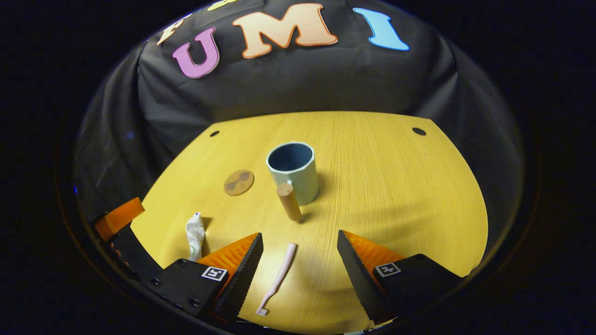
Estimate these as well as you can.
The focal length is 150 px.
What depth would a depth sensor at the camera report for the toothbrush near column 278, row 278? Give it in centimeters.
16.2
what depth is the point at column 354, row 217 at
Give it in centimeters.
22.5
Depth-wise, which is further back, the point at column 346, row 104 or the point at column 310, row 187?
point at column 346, row 104
